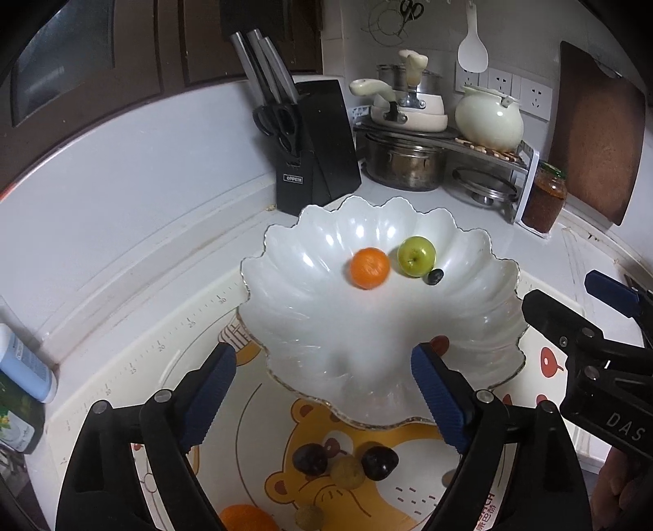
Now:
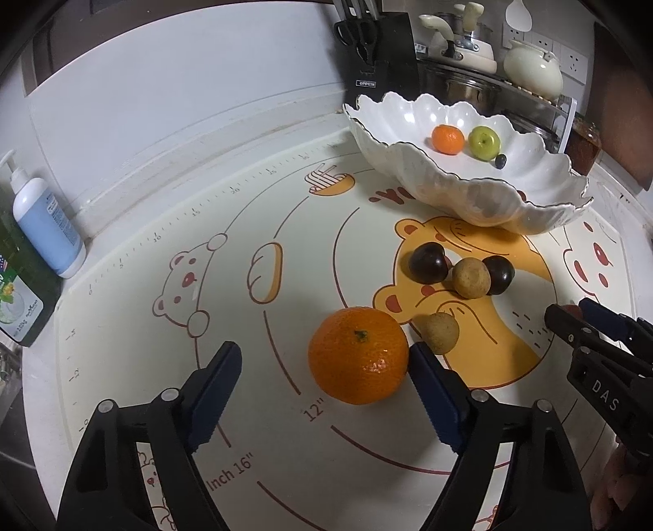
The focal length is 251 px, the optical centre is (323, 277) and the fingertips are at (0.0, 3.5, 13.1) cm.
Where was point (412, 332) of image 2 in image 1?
[293, 509]
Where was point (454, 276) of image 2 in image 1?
[330, 474]
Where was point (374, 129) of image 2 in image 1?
[288, 265]
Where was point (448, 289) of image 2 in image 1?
[329, 476]
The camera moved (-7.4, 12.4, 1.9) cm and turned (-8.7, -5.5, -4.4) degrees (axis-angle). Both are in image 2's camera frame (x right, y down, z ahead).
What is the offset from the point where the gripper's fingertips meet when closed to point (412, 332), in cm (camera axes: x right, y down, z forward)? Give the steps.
Match in image 1: (293, 509)
Lens distortion: too large to triangulate
Estimated depth ≈ 14.0 cm
Right of the camera ≈ 5.3 cm
Down from the camera ≈ 3.2 cm
From the fingertips = (right, down, depth) - fingertips = (5.3, 3.2, 14.0) - (0.0, 3.5, 13.1) = (5.3, -0.3, 0.9) cm
Between the fingers? no
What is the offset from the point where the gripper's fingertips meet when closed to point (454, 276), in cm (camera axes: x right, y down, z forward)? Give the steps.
Match in image 1: (330, 474)
Lens distortion: too large to triangulate
Estimated depth ≈ 14.5 cm
Right of the camera ≈ 8.4 cm
Down from the camera ≈ -0.1 cm
From the fingertips = (right, down, depth) - fingertips = (8.4, -0.1, 14.5) - (0.0, 3.5, 13.1) = (8.4, -3.6, 1.4) cm
Between the fingers? no
